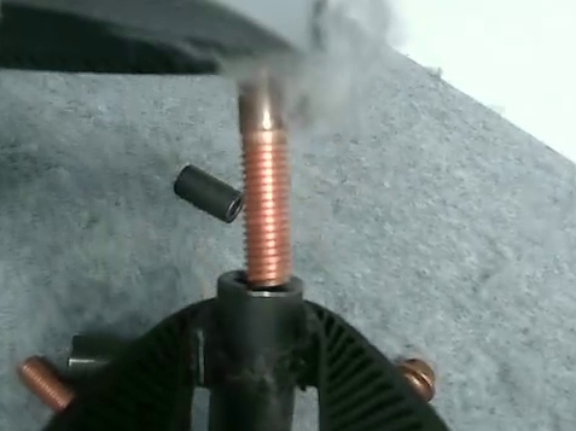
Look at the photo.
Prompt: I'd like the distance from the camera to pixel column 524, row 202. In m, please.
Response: 0.375 m

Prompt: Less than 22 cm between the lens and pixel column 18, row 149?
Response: no

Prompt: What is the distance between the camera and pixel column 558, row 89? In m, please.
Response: 0.427 m

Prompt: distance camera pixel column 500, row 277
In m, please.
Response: 0.311 m

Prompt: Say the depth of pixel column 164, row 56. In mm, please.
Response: 111 mm

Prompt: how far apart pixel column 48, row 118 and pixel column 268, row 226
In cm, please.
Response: 23.8 cm

